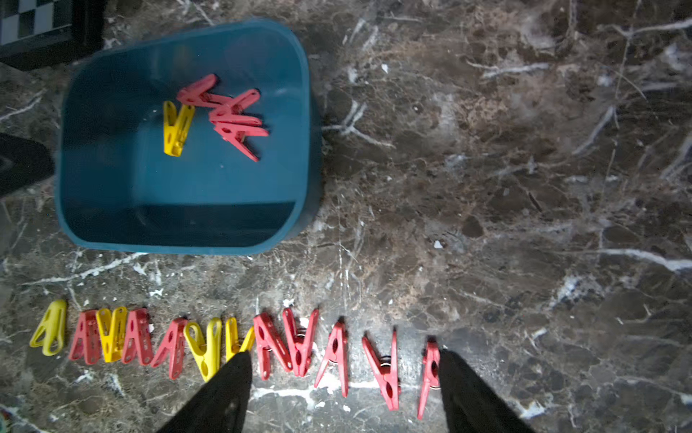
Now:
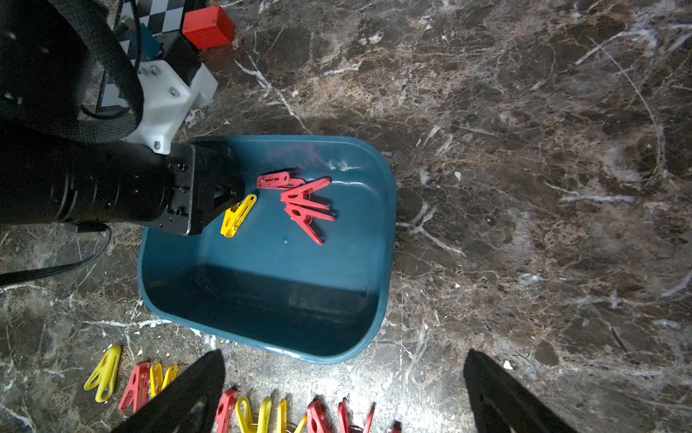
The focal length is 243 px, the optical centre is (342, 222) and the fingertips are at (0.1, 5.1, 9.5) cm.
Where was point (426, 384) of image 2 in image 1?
[365, 276]
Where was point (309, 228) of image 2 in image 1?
[243, 146]
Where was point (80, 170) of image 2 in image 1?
out of view
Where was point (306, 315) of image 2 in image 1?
[245, 233]
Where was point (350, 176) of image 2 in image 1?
[278, 83]
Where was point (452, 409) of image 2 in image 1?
[389, 295]
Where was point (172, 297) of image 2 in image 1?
[99, 229]
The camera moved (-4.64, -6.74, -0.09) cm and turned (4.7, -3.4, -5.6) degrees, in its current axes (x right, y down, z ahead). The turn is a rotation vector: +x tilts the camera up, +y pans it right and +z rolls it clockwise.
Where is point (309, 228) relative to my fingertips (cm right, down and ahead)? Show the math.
Match in image 1: (243, 146)
Lens distortion: small
Without the rotation = (243, 146) rotated by (-4.7, 3.4, 5.6) degrees = (268, 161)
Parallax in y = 161 - 228 = -67 px
Pixels from centre = 161 - 222 = -61 px
Depth = (focal length * move down - pixels from centre * move ahead) / parallax = (243 * (-6.74) - (-61) * (-0.09)) / (-67) = (-1637.82 - 5.49) / (-67) = -1643.31 / (-67) = 24.5 cm
Right of the camera = (x - centre x) * depth / focal length = (309 - 342) * 24.5 / 243 = -3.3 cm
Down from the camera = (y - centre y) * depth / focal length = (228 - 222) * 24.5 / 243 = 0.6 cm
From the fingertips = (right, down, depth) - fingertips = (-3.3, 0.6, 24.5) - (0.1, 5.1, 9.5) = (-3.4, -4.5, 15.0) cm
Between the fingers? no
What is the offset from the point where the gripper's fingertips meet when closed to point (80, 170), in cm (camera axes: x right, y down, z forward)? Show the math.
Match in image 1: out of view, so can't triangulate
Estimated depth: about 14.2 cm
Right of the camera = (x - centre x) * depth / focal length = (80 - 342) * 14.2 / 243 = -15.3 cm
Down from the camera = (y - centre y) * depth / focal length = (170 - 222) * 14.2 / 243 = -3.0 cm
From the fingertips = (right, down, depth) - fingertips = (-15.3, -3.0, 14.2) - (0.1, 5.1, 9.5) = (-15.4, -8.1, 4.7) cm
Between the fingers? no
